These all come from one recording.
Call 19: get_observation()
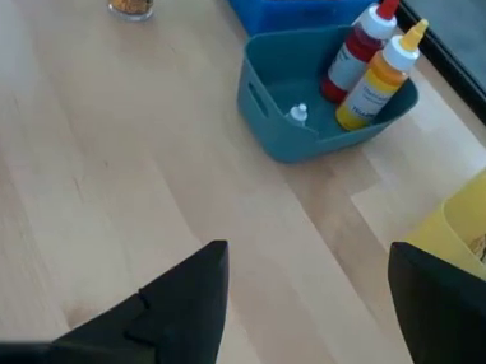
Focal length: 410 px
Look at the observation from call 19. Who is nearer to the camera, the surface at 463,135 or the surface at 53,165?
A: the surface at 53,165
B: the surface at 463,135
A
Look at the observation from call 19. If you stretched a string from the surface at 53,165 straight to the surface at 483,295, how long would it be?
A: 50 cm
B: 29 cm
B
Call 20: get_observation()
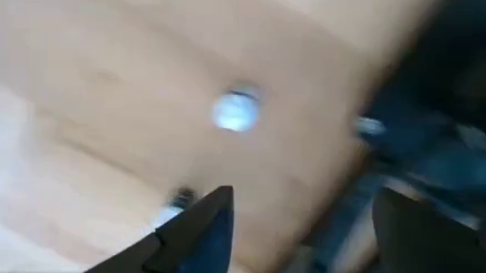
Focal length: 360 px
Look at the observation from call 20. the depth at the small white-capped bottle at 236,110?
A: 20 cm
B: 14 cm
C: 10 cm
A
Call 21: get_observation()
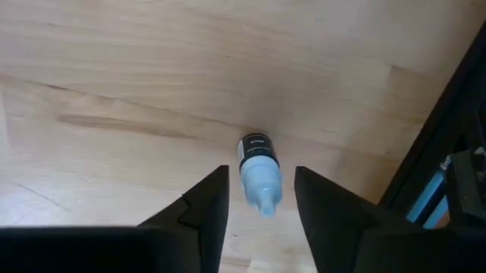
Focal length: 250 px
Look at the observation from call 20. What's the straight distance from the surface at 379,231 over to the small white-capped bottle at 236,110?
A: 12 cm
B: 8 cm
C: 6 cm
A
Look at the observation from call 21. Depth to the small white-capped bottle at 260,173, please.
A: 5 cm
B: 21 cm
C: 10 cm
C
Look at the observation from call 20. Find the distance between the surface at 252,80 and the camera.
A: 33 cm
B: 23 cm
B
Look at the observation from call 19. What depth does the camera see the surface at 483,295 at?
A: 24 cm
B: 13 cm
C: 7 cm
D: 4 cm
C
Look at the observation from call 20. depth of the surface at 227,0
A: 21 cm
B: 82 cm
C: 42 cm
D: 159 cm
A
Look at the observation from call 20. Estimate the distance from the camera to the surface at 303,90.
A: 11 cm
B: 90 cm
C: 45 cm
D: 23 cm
D
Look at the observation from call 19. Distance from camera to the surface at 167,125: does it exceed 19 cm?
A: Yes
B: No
A
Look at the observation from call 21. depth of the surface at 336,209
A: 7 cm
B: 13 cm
A
